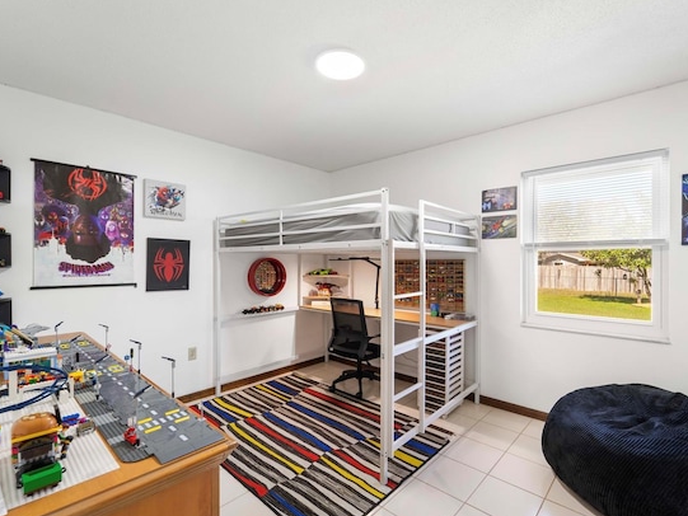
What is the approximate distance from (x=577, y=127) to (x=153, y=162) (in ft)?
11.8

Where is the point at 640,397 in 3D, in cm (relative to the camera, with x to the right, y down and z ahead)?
(194, 91, 209)

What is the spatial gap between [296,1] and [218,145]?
2.24 m

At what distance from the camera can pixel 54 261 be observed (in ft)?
8.75

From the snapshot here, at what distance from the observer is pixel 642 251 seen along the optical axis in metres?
2.37

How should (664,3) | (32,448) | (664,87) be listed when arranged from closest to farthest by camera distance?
(32,448), (664,3), (664,87)

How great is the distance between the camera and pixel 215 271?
3495 millimetres

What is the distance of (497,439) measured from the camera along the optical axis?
2515 millimetres

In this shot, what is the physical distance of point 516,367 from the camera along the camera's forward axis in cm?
289

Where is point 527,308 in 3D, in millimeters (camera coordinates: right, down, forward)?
(1618, 440, 2874)

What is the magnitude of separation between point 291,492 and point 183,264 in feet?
7.14

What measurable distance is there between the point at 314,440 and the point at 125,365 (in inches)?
56.6

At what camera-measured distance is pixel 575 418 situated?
6.49 feet

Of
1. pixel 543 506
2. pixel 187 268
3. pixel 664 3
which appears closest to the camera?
pixel 664 3

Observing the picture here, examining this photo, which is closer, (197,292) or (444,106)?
(444,106)

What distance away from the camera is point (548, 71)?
2.06 metres

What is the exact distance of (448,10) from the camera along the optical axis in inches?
62.5

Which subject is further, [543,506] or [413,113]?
[413,113]

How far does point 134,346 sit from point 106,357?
125 cm

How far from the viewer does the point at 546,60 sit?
1935mm

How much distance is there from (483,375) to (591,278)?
4.15 feet

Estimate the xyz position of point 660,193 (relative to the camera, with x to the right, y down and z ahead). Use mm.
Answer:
(2279, -463, 2275)

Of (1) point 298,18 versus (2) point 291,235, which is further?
(2) point 291,235
